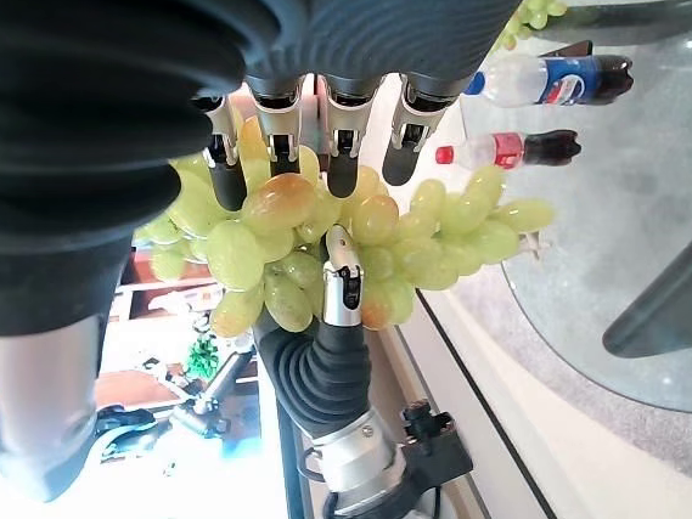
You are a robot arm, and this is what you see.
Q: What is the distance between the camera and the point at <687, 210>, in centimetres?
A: Its depth is about 51.0 cm.
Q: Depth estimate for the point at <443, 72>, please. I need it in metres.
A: That's 0.093 m.
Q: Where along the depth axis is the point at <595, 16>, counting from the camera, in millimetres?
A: 603 mm.
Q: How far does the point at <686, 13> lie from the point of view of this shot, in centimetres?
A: Estimated at 48.7 cm.
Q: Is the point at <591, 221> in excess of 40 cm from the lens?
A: Yes.
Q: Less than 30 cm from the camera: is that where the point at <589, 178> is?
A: No.
